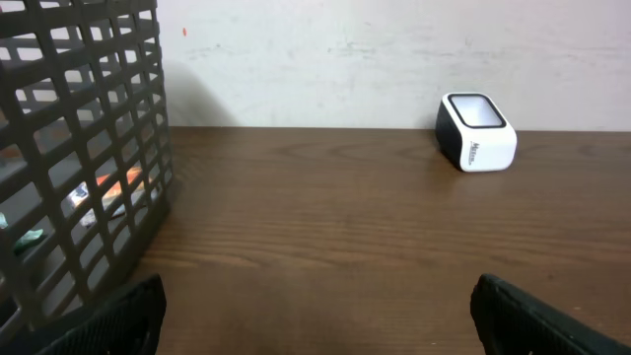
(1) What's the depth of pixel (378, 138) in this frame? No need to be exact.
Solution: Around 571 millimetres.
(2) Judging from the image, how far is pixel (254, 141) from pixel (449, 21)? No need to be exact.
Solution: Around 384 millimetres.
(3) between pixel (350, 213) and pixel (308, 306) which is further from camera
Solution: Pixel (350, 213).
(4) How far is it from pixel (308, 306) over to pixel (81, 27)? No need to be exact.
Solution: Around 262 millimetres.
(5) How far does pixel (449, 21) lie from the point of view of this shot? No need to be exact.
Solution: Around 531 millimetres.
